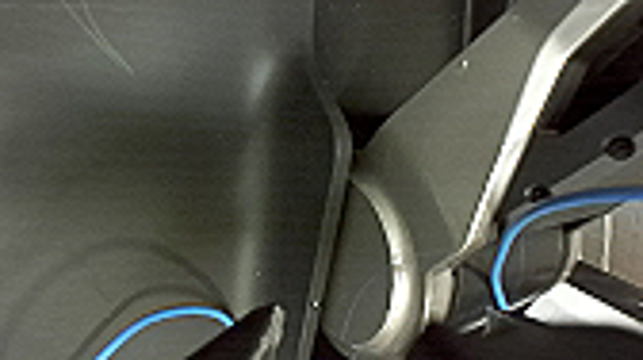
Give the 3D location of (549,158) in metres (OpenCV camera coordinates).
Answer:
(0.091, -0.012, 0.134)

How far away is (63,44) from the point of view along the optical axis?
0.458 feet

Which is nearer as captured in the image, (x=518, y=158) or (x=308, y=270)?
(x=518, y=158)

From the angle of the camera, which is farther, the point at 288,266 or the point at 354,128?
the point at 354,128

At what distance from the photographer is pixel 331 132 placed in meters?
0.175

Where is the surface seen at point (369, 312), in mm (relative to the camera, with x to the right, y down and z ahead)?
(28, 65, 180)

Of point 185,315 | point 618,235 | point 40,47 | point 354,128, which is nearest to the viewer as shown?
point 40,47

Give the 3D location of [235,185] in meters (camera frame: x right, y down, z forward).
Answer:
(-0.045, -0.002, 0.191)

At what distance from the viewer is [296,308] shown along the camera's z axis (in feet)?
0.677

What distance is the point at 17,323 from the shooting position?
0.152m

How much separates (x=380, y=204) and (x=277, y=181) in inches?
2.33

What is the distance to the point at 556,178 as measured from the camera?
132 millimetres

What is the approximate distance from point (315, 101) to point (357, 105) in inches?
3.57

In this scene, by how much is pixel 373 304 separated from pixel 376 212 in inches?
1.91

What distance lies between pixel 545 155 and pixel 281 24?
0.468ft

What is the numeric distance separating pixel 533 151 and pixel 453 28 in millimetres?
214

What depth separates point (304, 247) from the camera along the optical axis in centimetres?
19.4

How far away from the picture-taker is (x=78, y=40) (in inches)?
5.59

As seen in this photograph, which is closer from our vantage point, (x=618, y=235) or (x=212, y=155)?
(x=212, y=155)

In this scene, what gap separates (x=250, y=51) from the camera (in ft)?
0.591

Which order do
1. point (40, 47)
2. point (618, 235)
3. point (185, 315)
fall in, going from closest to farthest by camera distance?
point (40, 47)
point (185, 315)
point (618, 235)

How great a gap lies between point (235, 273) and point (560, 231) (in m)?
0.203

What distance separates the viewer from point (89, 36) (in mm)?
144
